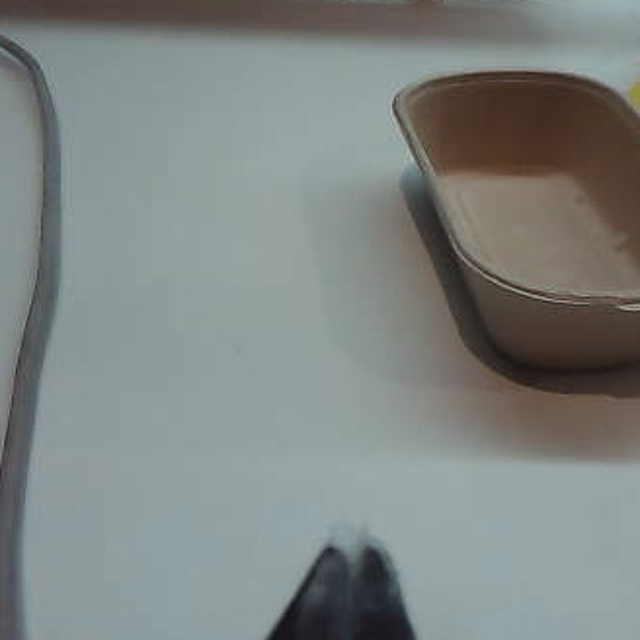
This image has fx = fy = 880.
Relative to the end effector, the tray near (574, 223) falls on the right.
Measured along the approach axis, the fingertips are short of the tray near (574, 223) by 11.2 inches.
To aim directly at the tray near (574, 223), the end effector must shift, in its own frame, down.
